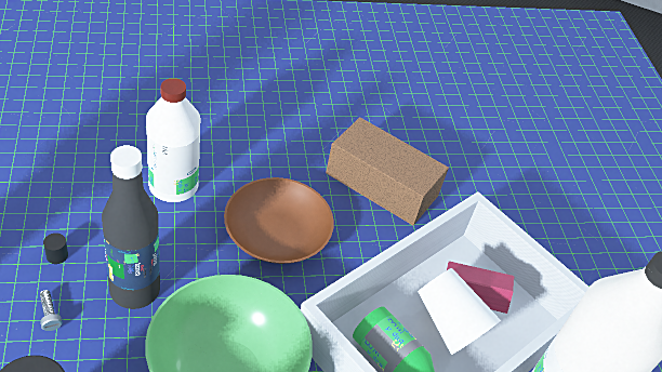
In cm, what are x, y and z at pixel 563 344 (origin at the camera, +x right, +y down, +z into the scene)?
(22.6, 15.4, 77.8)

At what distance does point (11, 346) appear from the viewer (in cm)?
87.7

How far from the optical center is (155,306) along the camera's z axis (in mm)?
939

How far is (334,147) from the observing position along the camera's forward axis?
108.2 centimetres

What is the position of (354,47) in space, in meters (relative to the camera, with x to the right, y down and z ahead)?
(0.039, -0.233, 1.329)

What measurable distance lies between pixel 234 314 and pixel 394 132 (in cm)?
41.7

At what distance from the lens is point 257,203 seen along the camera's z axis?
1.057m

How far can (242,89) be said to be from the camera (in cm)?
121.9

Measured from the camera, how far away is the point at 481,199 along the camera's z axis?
40.61 inches

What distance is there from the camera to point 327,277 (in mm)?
1005

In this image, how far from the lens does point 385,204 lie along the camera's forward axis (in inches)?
42.93

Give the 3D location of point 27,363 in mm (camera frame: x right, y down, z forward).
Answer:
(-280, 164, 724)

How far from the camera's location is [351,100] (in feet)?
4.063
